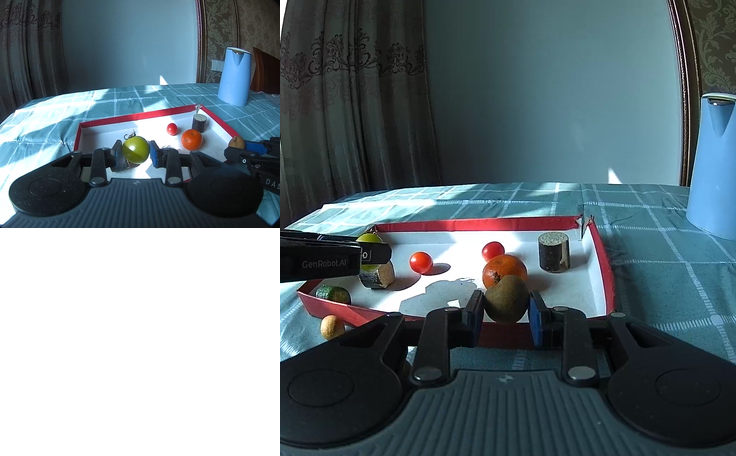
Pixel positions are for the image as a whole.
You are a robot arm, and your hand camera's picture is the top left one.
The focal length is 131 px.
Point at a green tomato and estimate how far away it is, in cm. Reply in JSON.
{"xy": [136, 149], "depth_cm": 14.1}
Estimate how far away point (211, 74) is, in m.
0.906
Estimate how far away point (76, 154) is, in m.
0.086
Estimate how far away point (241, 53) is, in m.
0.331
